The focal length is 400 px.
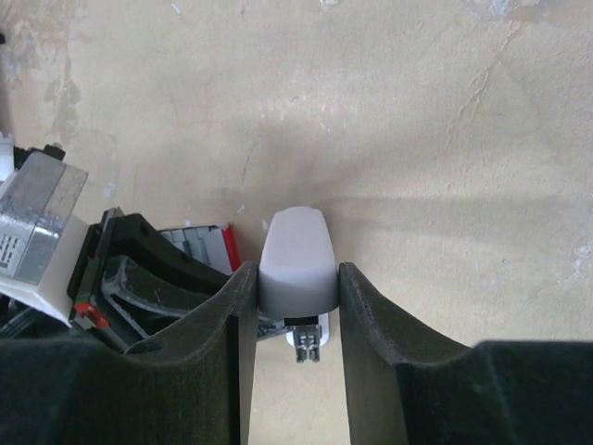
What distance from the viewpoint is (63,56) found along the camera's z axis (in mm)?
329

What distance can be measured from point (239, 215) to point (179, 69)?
4.28 inches

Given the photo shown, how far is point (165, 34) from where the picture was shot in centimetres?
27.8

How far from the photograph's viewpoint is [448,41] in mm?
202

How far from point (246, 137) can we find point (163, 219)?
108 millimetres

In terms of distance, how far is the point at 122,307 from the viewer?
20.1 centimetres

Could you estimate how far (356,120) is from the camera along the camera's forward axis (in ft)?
0.77

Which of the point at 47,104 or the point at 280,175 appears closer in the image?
the point at 280,175

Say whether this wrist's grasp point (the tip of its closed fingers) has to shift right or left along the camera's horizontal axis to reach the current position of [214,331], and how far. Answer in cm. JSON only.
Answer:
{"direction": "left", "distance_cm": 1.8}

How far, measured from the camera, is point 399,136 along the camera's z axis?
0.739 feet

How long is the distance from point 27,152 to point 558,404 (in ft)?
0.71

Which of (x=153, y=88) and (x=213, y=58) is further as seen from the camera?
(x=153, y=88)

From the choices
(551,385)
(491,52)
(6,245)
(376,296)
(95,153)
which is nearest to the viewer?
(551,385)

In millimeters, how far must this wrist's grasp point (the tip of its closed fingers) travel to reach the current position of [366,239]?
111

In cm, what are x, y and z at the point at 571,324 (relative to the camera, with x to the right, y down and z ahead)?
(14.8, 5.5, 21.1)

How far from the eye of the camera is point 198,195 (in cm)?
30.3

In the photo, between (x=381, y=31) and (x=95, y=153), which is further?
(x=95, y=153)

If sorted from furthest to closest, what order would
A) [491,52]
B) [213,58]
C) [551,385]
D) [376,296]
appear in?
[213,58], [491,52], [376,296], [551,385]

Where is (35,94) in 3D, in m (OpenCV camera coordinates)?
(-0.229, -0.113, 0.357)

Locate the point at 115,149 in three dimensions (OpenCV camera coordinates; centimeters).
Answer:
(-14.8, -5.9, 33.0)

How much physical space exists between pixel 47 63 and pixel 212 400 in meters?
0.38

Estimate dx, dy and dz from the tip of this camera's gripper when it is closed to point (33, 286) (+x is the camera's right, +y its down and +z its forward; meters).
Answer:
(-0.113, 0.009, 0.022)

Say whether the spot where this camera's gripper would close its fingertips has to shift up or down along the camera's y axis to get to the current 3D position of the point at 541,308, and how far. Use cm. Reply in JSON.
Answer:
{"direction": "down", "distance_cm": 2.9}

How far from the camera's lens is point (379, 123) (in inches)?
8.99

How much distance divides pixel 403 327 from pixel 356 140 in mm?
169

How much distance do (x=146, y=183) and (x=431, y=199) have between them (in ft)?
0.72

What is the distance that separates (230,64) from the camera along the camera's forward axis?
262 mm
